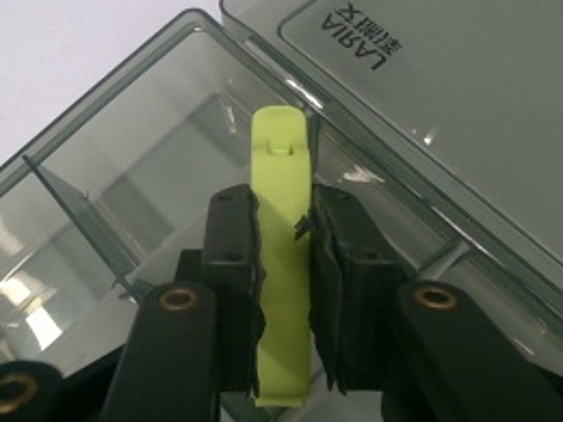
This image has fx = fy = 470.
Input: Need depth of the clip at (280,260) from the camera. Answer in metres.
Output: Somewhere near 0.088 m.
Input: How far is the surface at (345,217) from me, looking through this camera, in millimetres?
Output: Looks like 84 mm.
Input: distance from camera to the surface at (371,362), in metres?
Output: Looks like 0.075 m.
